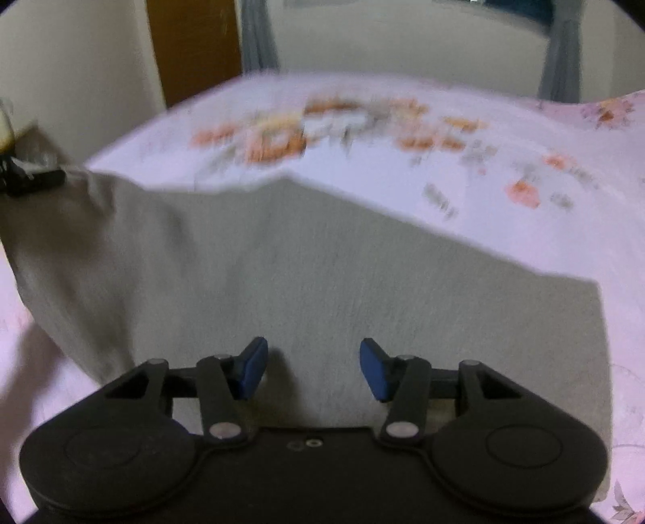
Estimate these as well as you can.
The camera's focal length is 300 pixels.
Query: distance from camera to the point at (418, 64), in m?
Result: 1.377 meters.
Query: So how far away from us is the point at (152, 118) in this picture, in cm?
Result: 212.4 centimeters.
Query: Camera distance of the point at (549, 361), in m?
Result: 0.159 meters.
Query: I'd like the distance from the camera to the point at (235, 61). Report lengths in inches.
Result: 65.9 inches.
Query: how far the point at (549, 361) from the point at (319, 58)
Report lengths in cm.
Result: 198.2 centimeters.
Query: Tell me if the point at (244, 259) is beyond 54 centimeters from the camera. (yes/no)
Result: No.
